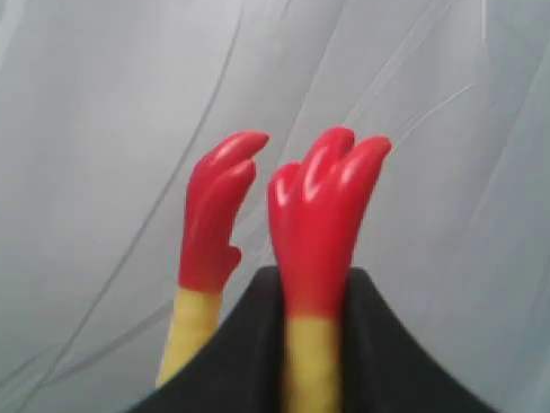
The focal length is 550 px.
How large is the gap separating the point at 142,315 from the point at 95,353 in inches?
1.85

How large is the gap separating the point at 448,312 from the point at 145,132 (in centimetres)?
44.9

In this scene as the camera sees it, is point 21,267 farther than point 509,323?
No

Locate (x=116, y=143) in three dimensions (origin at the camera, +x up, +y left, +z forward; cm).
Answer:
(5.0, 12.5, 44.7)

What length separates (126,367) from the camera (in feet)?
1.677

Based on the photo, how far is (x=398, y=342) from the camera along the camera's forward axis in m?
0.087

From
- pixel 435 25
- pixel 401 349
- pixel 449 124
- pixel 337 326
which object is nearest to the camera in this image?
pixel 401 349

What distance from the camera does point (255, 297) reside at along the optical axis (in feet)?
0.332

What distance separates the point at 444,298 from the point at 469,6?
0.352 meters

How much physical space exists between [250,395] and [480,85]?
641 mm

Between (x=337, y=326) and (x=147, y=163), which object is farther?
(x=147, y=163)

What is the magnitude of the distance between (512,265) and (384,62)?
353 millimetres

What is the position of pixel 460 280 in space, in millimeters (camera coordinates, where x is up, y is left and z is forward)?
(-93, -234, 700)

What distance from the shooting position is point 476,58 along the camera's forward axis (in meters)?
0.627

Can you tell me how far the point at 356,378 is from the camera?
3.46 inches

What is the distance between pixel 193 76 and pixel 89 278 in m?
0.185

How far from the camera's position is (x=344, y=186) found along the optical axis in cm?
10.9

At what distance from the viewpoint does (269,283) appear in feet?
0.352

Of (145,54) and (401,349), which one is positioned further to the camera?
(145,54)

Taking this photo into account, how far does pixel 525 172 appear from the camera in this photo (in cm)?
71.5

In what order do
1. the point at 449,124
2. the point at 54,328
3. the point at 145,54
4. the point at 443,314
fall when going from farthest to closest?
1. the point at 443,314
2. the point at 449,124
3. the point at 54,328
4. the point at 145,54

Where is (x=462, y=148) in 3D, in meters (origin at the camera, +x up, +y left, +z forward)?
(0.069, -0.224, 0.650)

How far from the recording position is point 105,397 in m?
0.511
